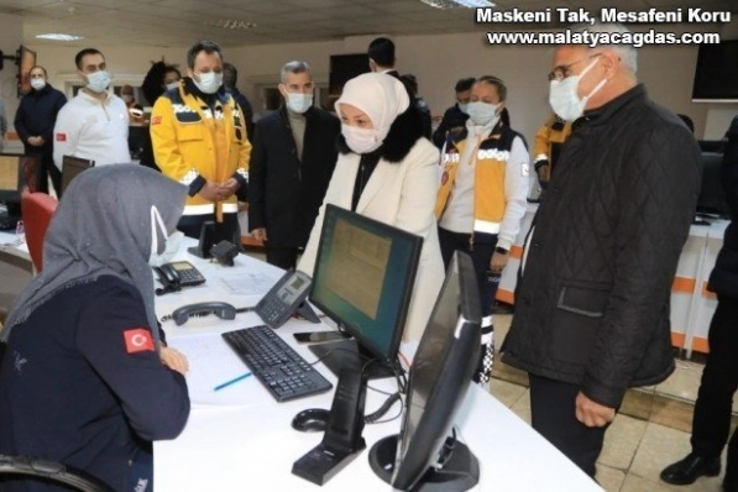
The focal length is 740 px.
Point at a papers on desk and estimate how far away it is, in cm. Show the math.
Pixel: (215, 372)
Edge pixels: (176, 336), (247, 404)
Apparent size = sqrt((247 - 176)**2 + (404 - 336)**2) = 98 px
Real size ~ 26.3 cm
Depth = focal length * real size / apparent size = 740 * 26.3 / 98 = 198.6 cm
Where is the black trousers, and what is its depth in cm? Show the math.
Pixel: (564, 422)
Edge pixels: (530, 373), (593, 477)
Apparent size = sqrt((593 - 530)**2 + (477 - 373)**2) = 122 px
Real size ~ 32.2 cm
Depth = focal length * real size / apparent size = 740 * 32.2 / 122 = 195.3 cm
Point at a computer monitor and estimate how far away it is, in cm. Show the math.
Pixel: (364, 289)
Edge pixels: (361, 215), (369, 376)
Apparent size = sqrt((369 - 361)**2 + (376 - 215)**2) = 161 px
Real size ~ 41.1 cm
Depth = focal length * real size / apparent size = 740 * 41.1 / 161 = 188.9 cm
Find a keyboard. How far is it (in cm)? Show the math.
Pixel: (276, 364)
Edge pixels: (228, 331), (317, 393)
Apparent size = sqrt((317 - 228)**2 + (393 - 331)**2) = 108 px
Real size ~ 28.9 cm
Depth = focal length * real size / apparent size = 740 * 28.9 / 108 = 198.0 cm
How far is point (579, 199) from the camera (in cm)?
185.5
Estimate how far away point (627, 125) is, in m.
1.784
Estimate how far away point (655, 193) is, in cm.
170.6
